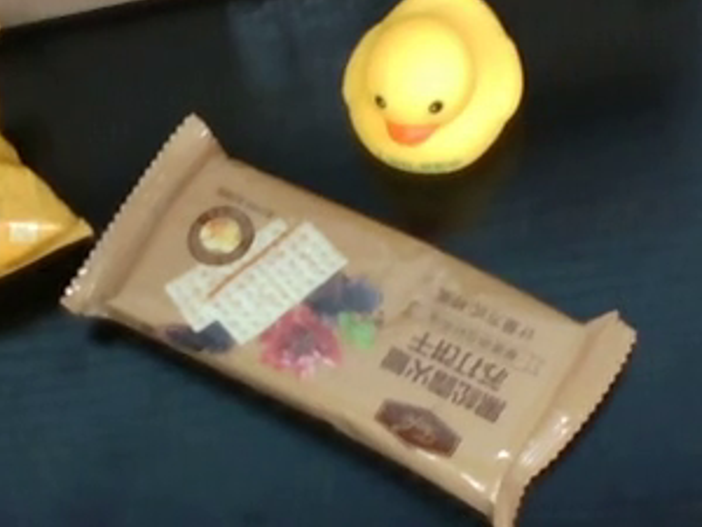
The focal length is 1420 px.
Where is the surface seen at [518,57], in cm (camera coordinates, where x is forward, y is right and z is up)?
(41.3, 4.7, 5.8)

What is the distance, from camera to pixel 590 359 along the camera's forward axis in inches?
14.01

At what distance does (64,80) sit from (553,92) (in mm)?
145

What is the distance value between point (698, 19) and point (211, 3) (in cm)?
14.0

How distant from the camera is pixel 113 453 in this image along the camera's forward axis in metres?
0.372

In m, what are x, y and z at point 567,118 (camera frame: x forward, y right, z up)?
(0.403, 0.059, 0.040)

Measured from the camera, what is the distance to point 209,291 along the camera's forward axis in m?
0.370

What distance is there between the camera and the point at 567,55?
1.351 ft

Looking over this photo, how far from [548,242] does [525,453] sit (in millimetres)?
66

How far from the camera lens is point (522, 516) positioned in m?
0.353

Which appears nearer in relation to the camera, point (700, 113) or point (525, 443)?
point (525, 443)

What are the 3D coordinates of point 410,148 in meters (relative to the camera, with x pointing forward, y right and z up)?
(0.381, 0.016, 0.030)

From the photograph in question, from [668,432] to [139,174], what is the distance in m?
0.164

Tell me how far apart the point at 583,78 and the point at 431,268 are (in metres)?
0.079

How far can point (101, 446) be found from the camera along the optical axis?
0.373m

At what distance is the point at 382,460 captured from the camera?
36.3 cm

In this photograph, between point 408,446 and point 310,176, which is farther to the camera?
point 310,176

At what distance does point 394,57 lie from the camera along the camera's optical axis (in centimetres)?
36.9

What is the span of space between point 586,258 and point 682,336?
0.105 feet

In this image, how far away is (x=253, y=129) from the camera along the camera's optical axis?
1.355ft

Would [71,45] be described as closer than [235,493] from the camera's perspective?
No
